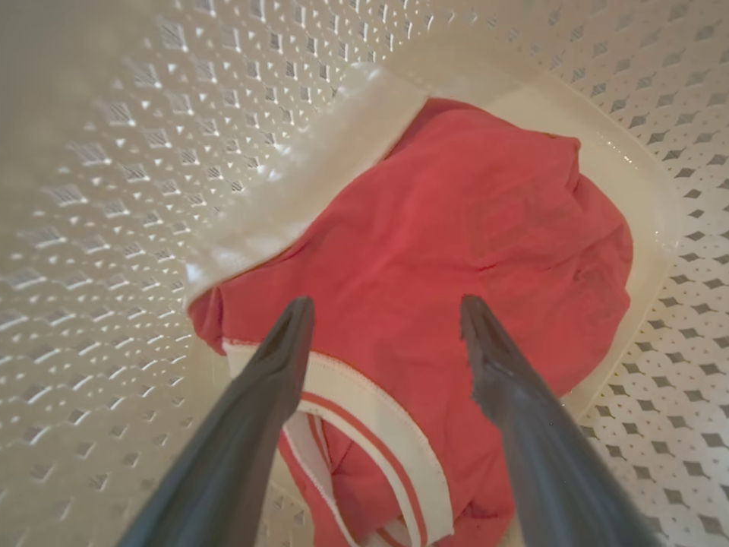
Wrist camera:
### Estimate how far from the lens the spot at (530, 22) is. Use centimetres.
About 14.3 centimetres from the camera.

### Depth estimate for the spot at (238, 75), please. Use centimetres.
Roughly 11.7 centimetres from the viewpoint.

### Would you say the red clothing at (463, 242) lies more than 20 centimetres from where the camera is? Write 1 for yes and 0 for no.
0

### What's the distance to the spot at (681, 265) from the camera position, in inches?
About 6.6 inches.

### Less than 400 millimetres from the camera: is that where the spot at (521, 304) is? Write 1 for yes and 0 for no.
1

